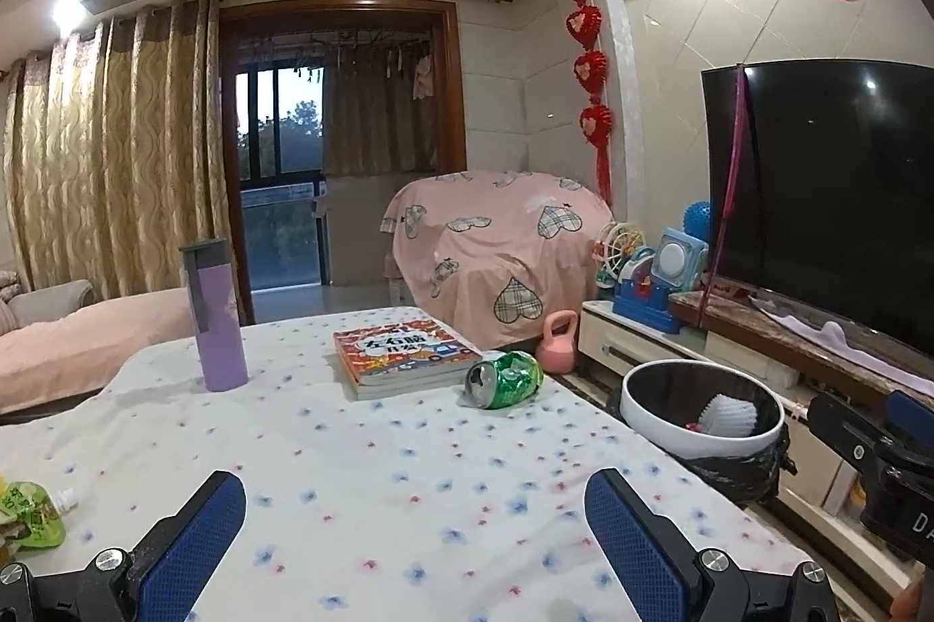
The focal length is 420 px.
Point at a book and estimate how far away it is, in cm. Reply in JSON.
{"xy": [417, 353], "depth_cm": 53.6}
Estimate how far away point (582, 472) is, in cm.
32.1
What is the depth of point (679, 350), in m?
1.054
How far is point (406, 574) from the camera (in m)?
0.240
